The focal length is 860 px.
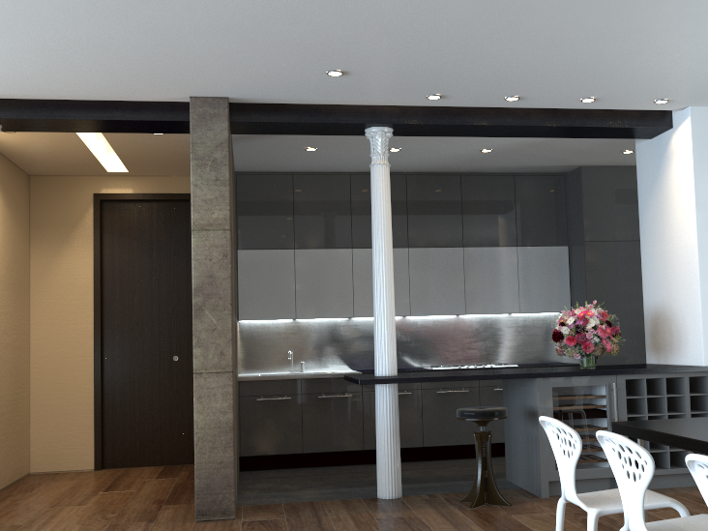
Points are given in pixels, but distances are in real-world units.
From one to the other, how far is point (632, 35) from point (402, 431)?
4.68m

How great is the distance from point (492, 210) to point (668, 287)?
2544 mm

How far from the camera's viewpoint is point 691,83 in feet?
20.0

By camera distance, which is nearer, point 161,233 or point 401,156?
point 401,156

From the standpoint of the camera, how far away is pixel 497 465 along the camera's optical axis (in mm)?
8027

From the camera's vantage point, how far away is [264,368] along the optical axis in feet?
30.0

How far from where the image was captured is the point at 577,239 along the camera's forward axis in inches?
356

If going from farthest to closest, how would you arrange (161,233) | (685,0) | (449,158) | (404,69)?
(161,233) > (449,158) > (404,69) > (685,0)

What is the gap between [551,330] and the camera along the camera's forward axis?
31.3 ft

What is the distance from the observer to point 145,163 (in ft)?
27.8

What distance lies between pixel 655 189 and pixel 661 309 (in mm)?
1046

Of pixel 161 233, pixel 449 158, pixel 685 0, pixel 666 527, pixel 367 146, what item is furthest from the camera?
pixel 161 233

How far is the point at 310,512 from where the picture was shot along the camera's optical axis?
6.15 meters

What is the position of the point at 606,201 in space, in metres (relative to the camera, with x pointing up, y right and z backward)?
(0.67, 2.67, -8.94)

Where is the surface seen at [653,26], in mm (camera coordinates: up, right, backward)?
(1400, 1754, -4965)

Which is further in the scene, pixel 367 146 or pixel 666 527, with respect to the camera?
pixel 367 146

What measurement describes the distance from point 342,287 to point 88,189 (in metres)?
2.79

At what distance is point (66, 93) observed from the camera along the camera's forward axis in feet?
20.1

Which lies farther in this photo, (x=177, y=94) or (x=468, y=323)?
(x=468, y=323)

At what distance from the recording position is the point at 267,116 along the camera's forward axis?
6.58 metres

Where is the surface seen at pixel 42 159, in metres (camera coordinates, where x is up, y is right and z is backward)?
(0.99, -2.90, -8.17)

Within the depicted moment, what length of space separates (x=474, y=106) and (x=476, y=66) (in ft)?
3.80

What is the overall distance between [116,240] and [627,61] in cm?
559
